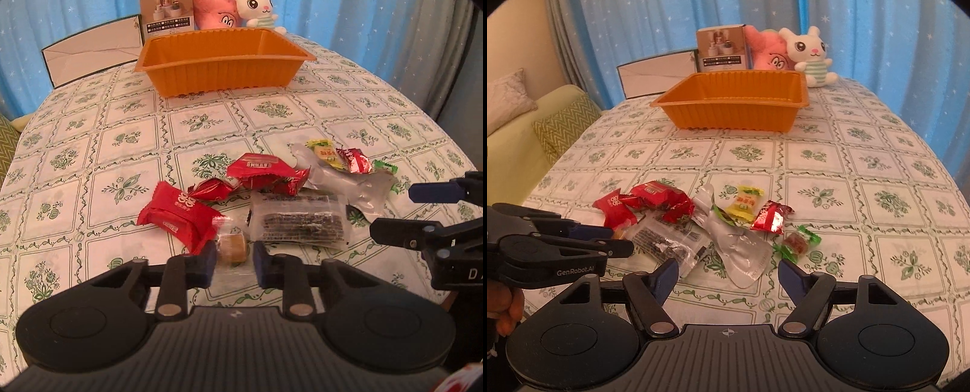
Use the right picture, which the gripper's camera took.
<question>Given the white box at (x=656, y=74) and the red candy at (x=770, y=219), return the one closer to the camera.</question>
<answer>red candy</answer>
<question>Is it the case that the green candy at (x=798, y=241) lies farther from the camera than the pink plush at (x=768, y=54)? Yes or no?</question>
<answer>no</answer>
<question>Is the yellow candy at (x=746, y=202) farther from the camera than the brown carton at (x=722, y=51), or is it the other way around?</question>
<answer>brown carton</answer>
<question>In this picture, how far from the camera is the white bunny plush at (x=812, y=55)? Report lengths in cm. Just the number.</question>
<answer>46</answer>
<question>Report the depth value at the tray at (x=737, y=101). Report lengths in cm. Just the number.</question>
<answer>32</answer>
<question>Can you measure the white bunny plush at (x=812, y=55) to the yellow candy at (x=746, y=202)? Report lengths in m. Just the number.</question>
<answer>0.49</answer>
